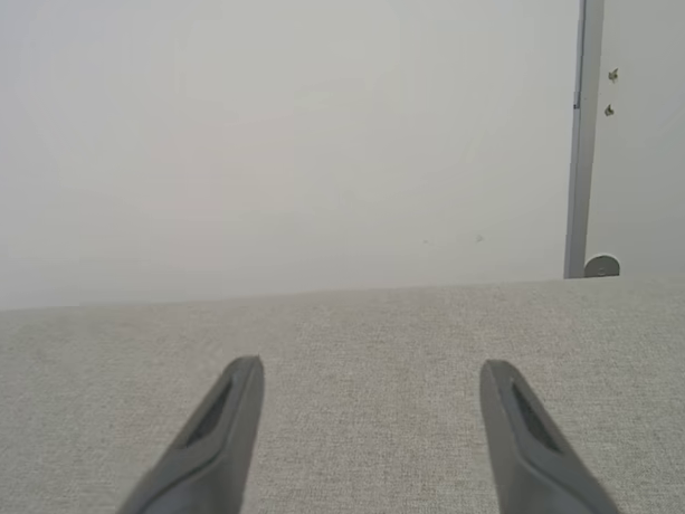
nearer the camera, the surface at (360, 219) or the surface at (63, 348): the surface at (63, 348)
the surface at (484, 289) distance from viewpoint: 43.0cm
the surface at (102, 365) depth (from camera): 38.0cm
